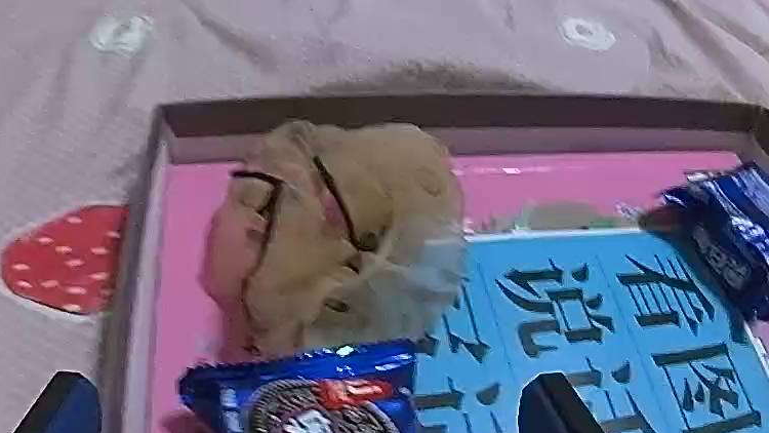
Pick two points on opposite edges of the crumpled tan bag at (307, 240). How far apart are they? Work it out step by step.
Real size: about 8.6 cm
Edges: (206, 240), (464, 240)
Size in the image = 464 - 206 = 258 px
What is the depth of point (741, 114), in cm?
27.2
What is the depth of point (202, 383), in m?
0.167
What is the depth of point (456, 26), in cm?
34.4
